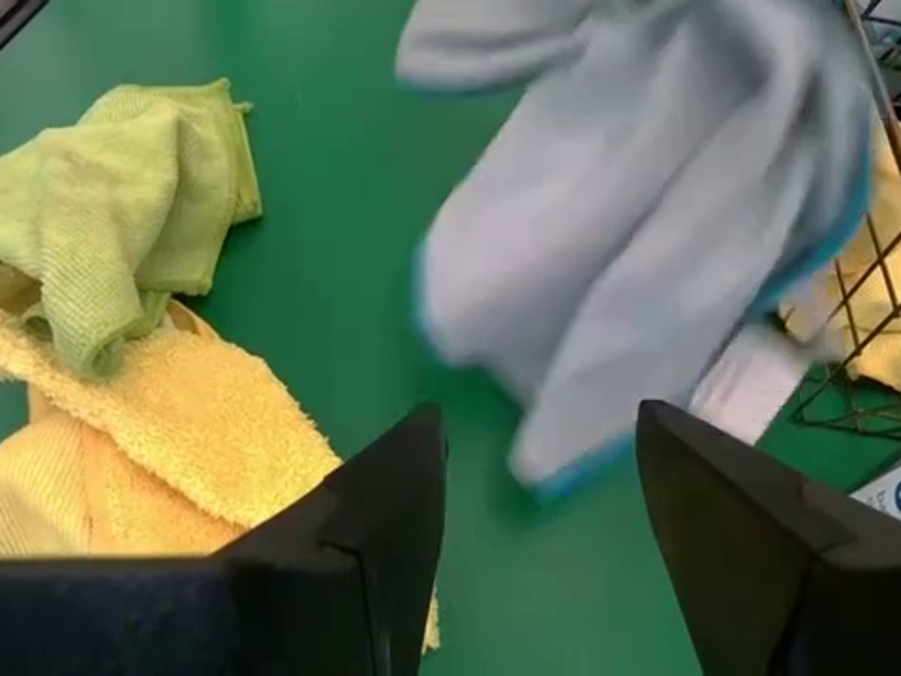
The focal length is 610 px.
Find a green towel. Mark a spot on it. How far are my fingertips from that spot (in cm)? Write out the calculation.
Where the fingertips would meet: pixel (541, 442), depth: about 10.9 cm
Green towel: pixel (104, 207), depth: about 22.4 cm
Forward = object depth - fingertip depth = 22.4 - 10.9 = 11.5 cm
Right of the fingertips: about -15.2 cm
Down from the fingertips: about -6.8 cm
Total distance = sqrt(forward^2 + right^2 + down^2) = sqrt(11.5^2 + (-15.2)^2 + (-6.8)^2) = 20.2 cm
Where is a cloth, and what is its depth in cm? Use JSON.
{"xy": [659, 196], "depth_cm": 22.3}
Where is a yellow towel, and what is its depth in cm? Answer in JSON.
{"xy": [164, 457], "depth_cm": 21.8}
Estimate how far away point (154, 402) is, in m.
0.231
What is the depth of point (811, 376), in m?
0.318
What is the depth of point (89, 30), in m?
0.396
